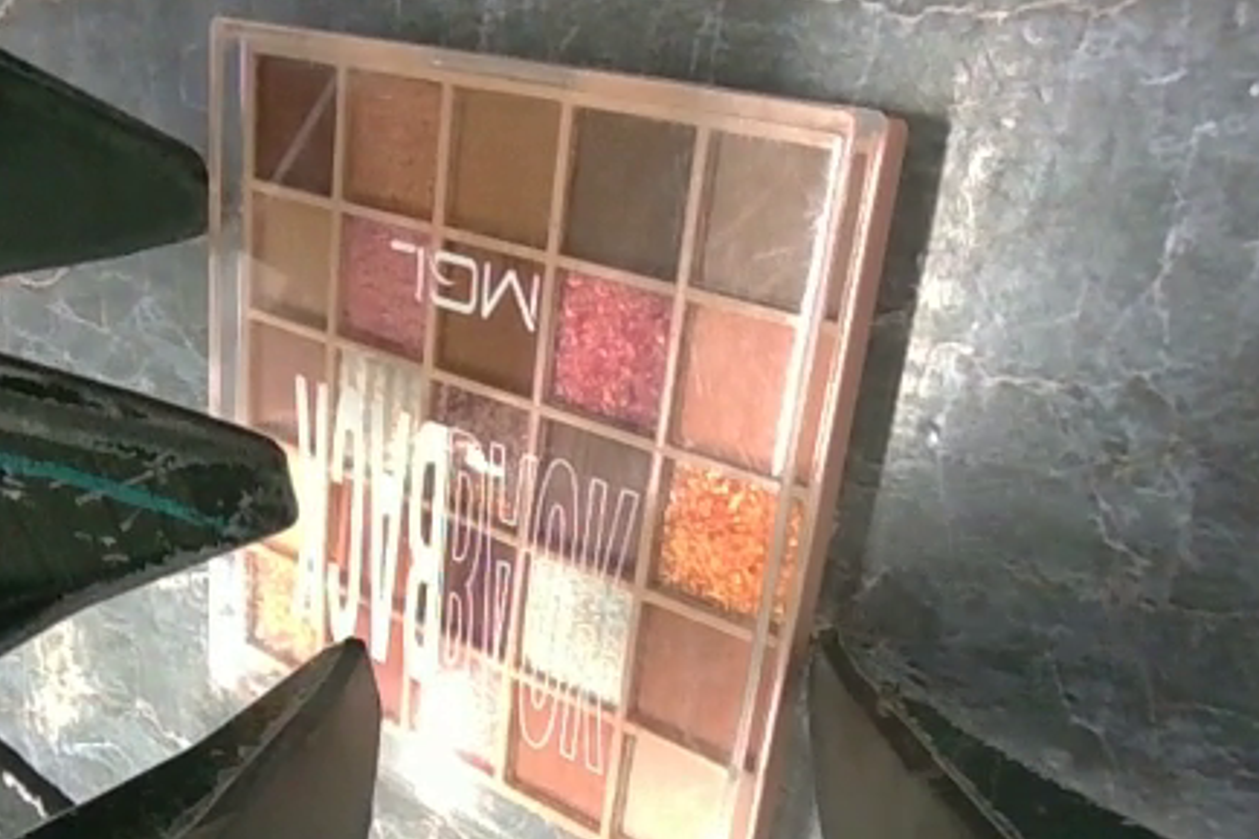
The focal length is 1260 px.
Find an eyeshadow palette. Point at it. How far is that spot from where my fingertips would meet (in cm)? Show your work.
Where the fingertips would meet: pixel (592, 671), depth ≈ 15.0 cm
Eyeshadow palette: pixel (546, 256), depth ≈ 15.7 cm
Ahead = object depth - fingertip depth = 15.7 - 15.0 = 0.7 cm
Right of the fingertips ≈ -0.6 cm
Down from the fingertips ≈ -5.1 cm
Distance = √(ahead² + right² + down²) = √(0.7² + (-0.6)² + (-5.1)²) = 5.2 cm
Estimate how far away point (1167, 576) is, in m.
0.13
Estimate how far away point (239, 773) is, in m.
0.10
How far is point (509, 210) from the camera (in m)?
0.16
